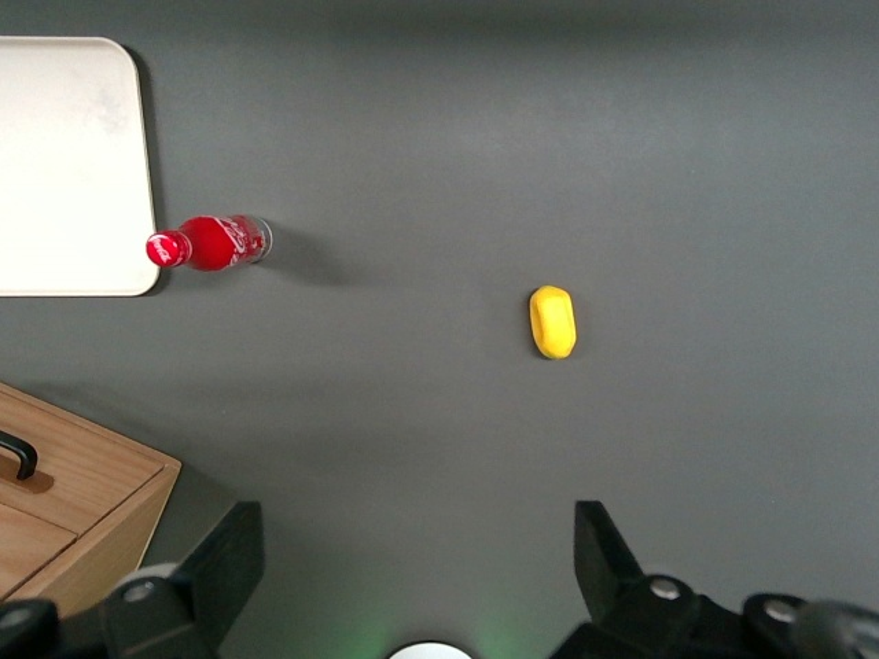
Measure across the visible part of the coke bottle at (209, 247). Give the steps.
Physical span ≈ 5.0 cm
Opposite edges: (208, 215), (210, 270)
Span in pixels = sqrt((210 - 208)^2 + (270 - 215)^2) = 55 px
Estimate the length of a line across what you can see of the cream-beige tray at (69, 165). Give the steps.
Physical span ≈ 27.1 cm
Opposite edges: (79, 37), (79, 295)
Span in pixels = 295 - 37 = 258 px
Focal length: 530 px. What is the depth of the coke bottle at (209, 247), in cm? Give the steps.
Distance from the camera = focal length * physical span / span in pixels = 530 * 5.0 / 55 = 48.2 cm
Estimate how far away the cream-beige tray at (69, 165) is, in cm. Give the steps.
Distance from the camera = focal length * physical span / span in pixels = 530 * 27.1 / 258 = 55.7 cm
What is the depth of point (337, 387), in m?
0.624
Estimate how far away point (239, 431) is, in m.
0.634
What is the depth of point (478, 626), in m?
0.696
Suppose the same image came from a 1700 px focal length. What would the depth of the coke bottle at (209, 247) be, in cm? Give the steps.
Distance from the camera = focal length * physical span / span in pixels = 1700 * 5.0 / 55 = 154.5 cm
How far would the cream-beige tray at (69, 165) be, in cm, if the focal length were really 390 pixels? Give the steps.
Distance from the camera = focal length * physical span / span in pixels = 390 * 27.1 / 258 = 41.0 cm
